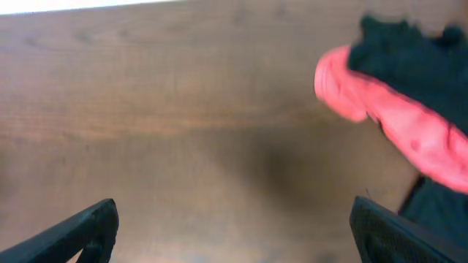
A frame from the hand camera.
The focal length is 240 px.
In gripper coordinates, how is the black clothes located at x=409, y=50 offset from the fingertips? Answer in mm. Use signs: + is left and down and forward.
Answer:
[-279, -32, 320]
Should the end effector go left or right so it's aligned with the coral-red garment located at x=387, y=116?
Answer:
right
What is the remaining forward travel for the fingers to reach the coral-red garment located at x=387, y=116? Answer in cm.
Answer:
24.7
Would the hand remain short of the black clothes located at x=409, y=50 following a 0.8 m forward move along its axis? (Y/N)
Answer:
N
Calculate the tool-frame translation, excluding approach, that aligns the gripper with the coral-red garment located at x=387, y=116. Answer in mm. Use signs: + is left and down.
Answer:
[-222, 51]
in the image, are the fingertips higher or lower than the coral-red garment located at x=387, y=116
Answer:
lower
